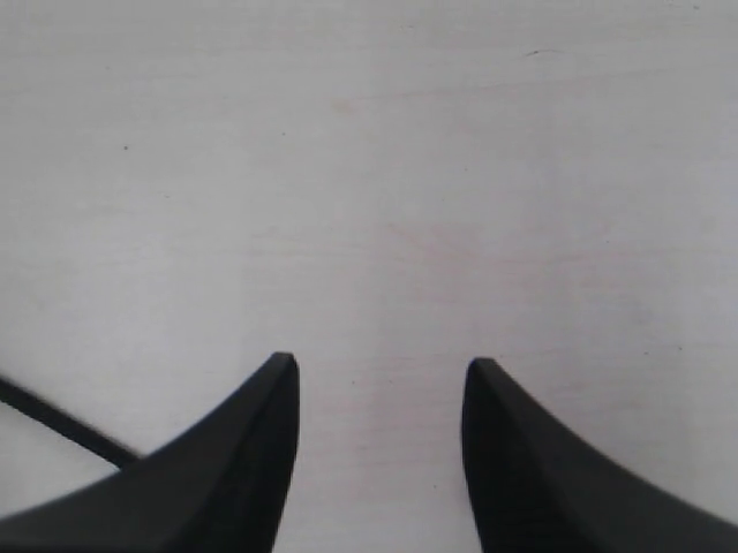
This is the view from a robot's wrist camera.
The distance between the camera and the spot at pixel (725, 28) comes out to 0.280 m.
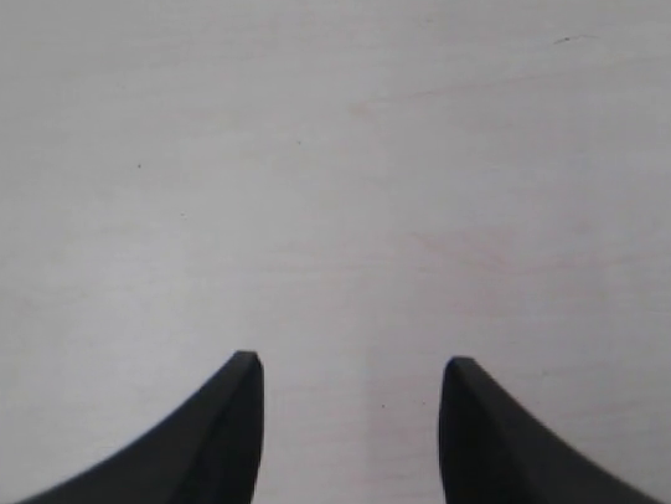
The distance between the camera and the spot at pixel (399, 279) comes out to 0.244 m.
